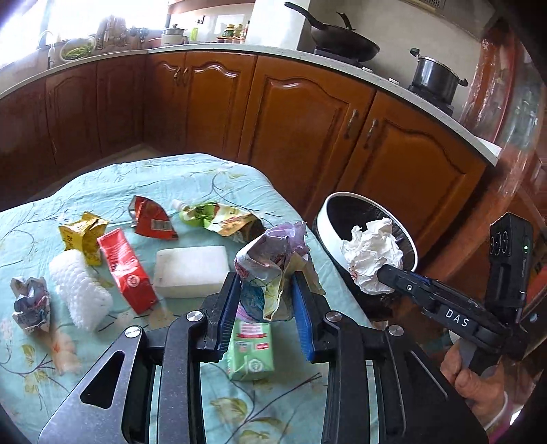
Prompt: Seen from the camera, which is farther off, point (159, 159) or point (242, 95)?
Response: point (242, 95)

Prompt: Say how far point (288, 333) is from point (159, 159).
Response: 0.539 m

Prompt: Tell me by how much point (145, 140) is farther from the camera than point (441, 231).
Response: 0.771 m

